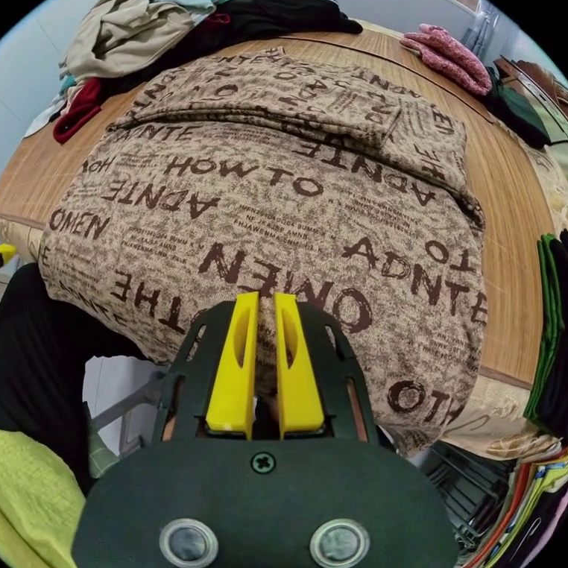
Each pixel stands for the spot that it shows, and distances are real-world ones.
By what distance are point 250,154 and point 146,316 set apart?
0.716ft

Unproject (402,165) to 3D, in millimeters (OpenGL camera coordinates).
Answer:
(150, 151, -219)

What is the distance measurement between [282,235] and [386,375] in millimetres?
166

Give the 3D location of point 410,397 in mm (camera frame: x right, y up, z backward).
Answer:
(127, -106, -164)

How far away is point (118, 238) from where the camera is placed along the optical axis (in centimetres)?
19.4

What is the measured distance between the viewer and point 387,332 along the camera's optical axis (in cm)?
17.7

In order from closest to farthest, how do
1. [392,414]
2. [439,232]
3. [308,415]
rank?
1. [308,415]
2. [392,414]
3. [439,232]

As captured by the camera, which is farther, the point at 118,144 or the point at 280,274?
the point at 118,144

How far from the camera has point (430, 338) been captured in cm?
17.5

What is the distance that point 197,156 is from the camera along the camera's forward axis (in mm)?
225

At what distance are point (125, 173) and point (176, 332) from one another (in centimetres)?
24.7

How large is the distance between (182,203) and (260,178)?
0.298ft

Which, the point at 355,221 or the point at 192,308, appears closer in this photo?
the point at 192,308

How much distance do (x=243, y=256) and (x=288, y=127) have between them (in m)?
0.187

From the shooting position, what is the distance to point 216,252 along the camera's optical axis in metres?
0.193

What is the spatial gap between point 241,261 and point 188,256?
53 millimetres

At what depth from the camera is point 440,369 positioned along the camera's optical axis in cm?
16.5

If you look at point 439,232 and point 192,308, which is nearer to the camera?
point 192,308

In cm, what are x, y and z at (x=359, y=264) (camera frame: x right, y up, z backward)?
(7.3, 2.0, -19.5)

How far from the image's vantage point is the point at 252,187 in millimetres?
214

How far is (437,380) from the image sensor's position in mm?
162

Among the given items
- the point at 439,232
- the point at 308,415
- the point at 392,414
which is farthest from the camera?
the point at 439,232

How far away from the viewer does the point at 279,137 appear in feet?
0.779
